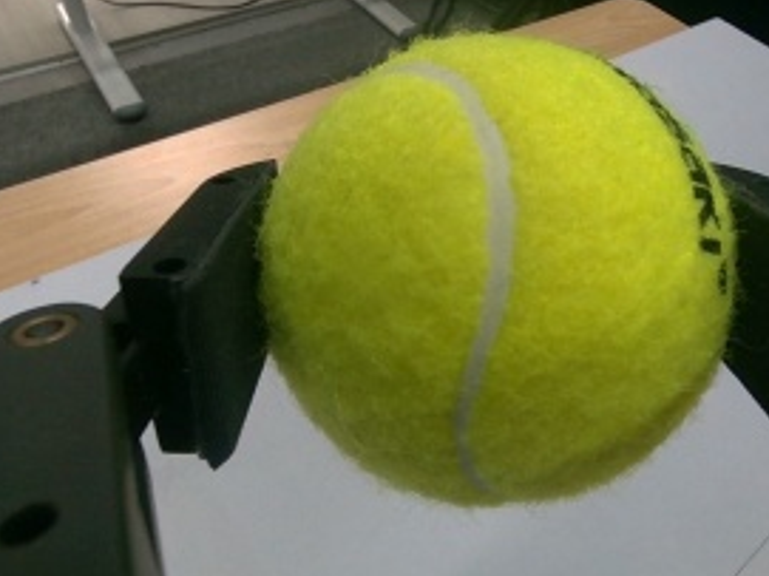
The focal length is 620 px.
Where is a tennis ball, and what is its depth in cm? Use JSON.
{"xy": [498, 236], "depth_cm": 7.4}
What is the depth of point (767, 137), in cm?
46.9
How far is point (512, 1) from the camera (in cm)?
161.4
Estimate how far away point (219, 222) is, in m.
0.088
